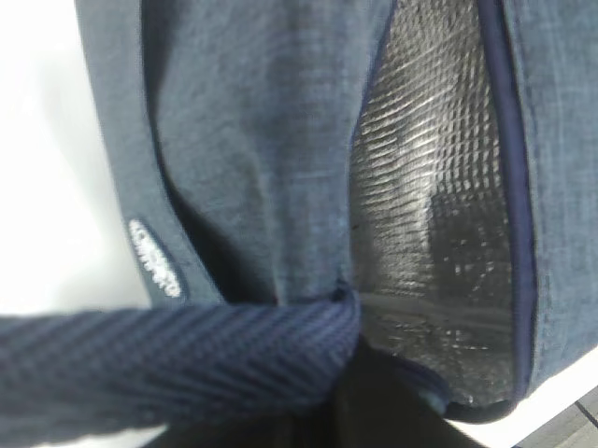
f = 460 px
Camera-to-surface at (100,287) range? Give it in centimetres. Tell me briefly.
24.3 centimetres or so.
Is the distance from the camera to the surface at (382,412) greater than the distance to the surface at (51,180)? Reply YES or NO.
NO
Compare the depth of the surface at (40,307) and the surface at (254,341). Which is farther? Answer in a sentence.
The surface at (40,307) is further.
the depth at the surface at (2,72)? Give it in centimetres. Answer in a sentence.
It's about 22.9 centimetres away.
Compute the depth of the surface at (559,390) in camera coordinates. Give it in centimetres. Tell me briefly.
Close to 35.8 centimetres.
Distance between the surface at (40,307) and the surface at (382,412) please
Give it in centimetres. Tell me briefly.
roughly 21.8 centimetres
